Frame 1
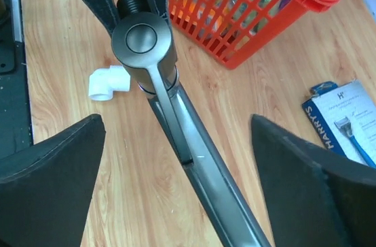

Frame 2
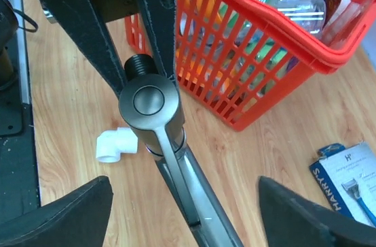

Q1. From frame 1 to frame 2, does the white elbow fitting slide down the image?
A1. Yes.

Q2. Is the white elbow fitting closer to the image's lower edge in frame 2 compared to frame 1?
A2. Yes.

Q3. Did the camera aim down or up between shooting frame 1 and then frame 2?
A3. Up.

